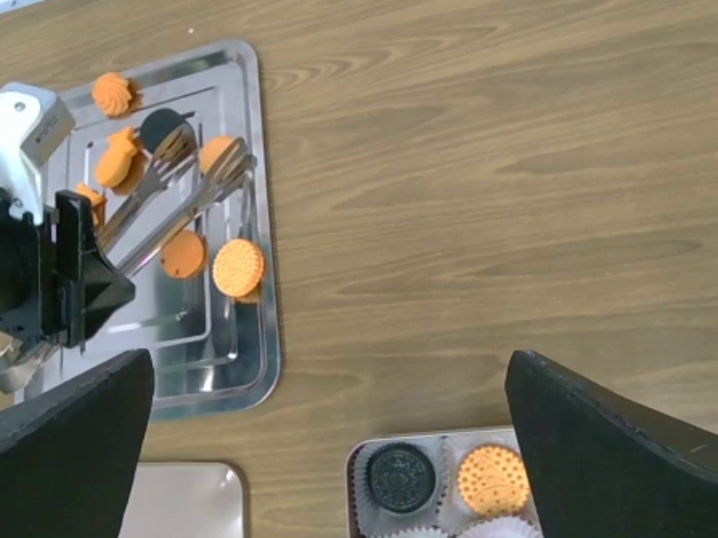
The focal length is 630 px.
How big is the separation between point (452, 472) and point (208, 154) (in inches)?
13.03

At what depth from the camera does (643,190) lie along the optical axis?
18.44 inches

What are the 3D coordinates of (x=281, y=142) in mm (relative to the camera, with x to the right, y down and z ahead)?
(-70, -114, 564)

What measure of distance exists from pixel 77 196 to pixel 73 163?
11.02 inches

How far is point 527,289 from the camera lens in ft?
1.548

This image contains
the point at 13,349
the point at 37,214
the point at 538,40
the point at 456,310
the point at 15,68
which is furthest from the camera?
the point at 15,68

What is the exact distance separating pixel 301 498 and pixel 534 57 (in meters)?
0.397

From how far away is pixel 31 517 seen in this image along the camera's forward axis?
0.282ft

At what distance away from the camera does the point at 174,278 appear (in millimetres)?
553

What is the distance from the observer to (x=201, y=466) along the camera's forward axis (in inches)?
19.58

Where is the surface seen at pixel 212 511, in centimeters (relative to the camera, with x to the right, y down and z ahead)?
(-11.6, 19.2, 48.6)

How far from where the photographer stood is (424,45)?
0.551 m

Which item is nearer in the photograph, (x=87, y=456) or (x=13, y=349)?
(x=87, y=456)

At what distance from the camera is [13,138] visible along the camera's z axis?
1.097ft

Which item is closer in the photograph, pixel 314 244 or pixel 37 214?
pixel 37 214

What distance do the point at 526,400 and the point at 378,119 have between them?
43.4cm

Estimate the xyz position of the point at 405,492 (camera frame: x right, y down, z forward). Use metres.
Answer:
(0.032, 0.157, 0.440)

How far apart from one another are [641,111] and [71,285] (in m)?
0.426

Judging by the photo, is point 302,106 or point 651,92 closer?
point 651,92

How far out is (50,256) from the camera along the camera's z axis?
0.371 m

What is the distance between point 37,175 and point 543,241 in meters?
0.348

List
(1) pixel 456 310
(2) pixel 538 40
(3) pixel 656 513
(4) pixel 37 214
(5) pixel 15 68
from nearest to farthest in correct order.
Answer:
(3) pixel 656 513
(4) pixel 37 214
(1) pixel 456 310
(2) pixel 538 40
(5) pixel 15 68

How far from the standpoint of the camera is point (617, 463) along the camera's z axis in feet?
0.321
